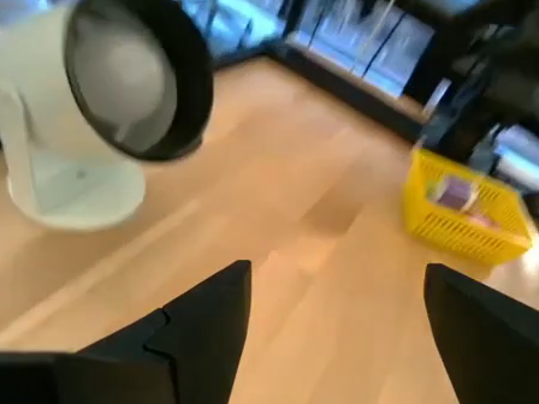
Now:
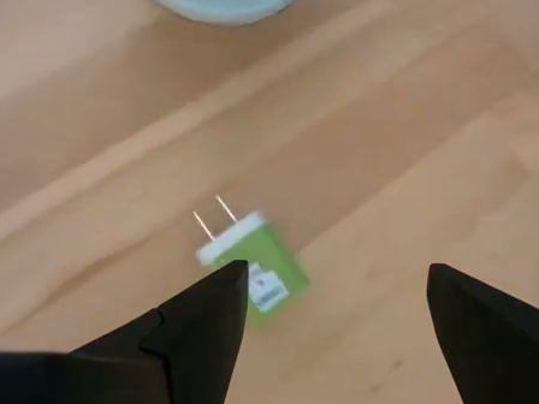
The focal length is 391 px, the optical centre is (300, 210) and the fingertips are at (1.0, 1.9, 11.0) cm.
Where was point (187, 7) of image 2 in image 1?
[64, 224]
